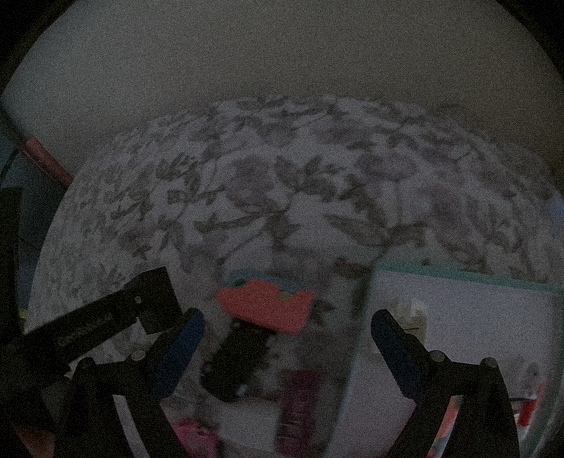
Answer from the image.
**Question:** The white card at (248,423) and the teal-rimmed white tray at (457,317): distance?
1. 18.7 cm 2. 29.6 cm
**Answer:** 1

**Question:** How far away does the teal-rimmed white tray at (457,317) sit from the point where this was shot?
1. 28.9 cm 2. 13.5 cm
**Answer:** 2

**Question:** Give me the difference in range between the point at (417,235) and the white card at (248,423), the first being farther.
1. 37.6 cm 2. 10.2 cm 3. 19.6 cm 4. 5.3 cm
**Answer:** 4

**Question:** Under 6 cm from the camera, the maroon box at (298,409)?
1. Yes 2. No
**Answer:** 2

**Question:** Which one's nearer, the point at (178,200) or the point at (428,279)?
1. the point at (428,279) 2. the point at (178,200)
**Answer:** 1

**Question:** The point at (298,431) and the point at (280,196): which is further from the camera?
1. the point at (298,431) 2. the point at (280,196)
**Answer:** 2

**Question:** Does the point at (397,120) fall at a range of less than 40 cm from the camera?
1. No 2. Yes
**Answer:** 2

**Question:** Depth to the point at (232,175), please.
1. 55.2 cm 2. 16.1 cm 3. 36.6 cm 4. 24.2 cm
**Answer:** 4

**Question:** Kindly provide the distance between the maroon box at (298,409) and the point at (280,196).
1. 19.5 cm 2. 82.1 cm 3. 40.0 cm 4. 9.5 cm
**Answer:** 1

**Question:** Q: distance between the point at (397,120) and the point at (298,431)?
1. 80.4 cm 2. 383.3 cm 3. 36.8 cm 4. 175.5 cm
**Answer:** 3

